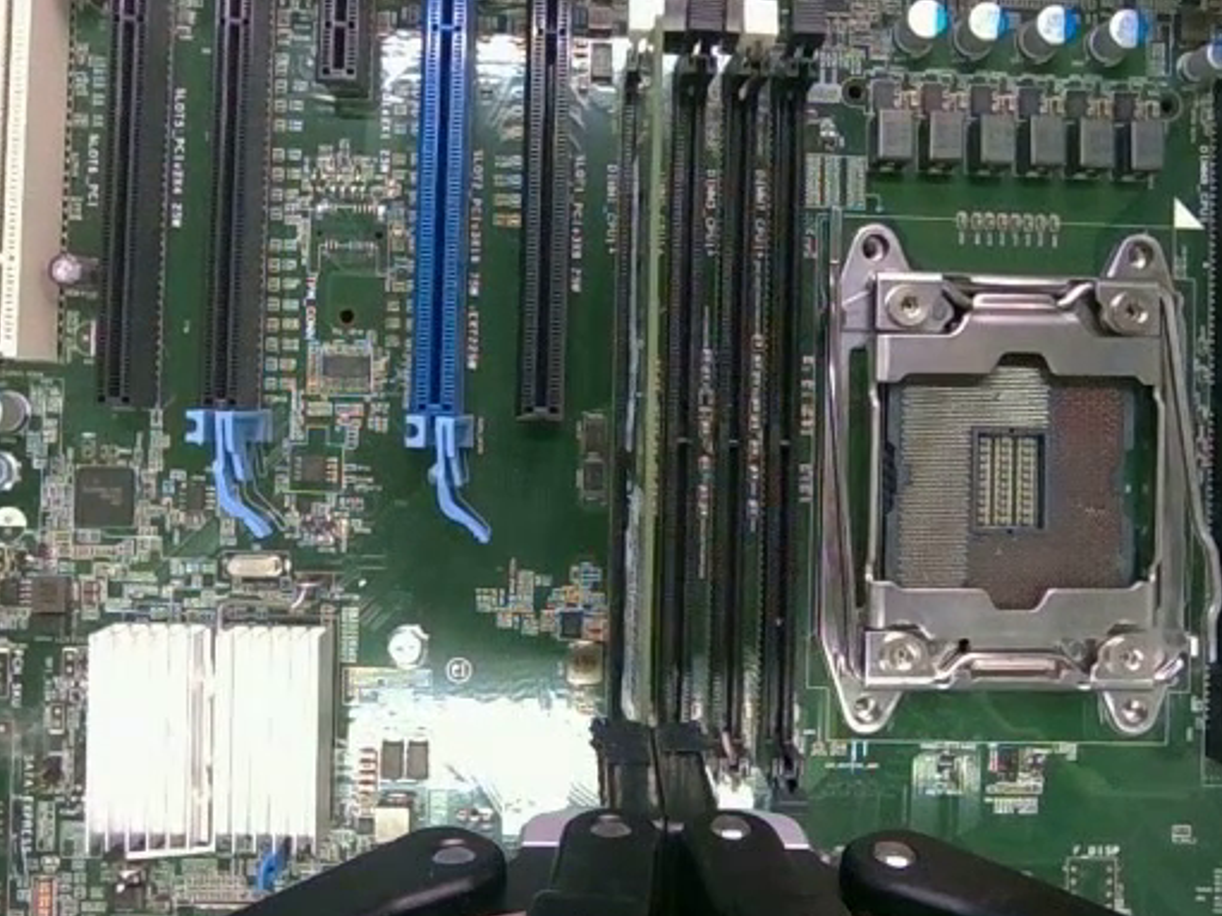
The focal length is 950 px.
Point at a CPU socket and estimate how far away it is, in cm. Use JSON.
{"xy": [1007, 414], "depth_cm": 19.3}
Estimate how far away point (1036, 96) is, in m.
0.196
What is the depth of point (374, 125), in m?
0.193
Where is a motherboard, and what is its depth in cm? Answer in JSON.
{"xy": [477, 290], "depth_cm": 19.3}
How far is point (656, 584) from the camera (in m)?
0.191
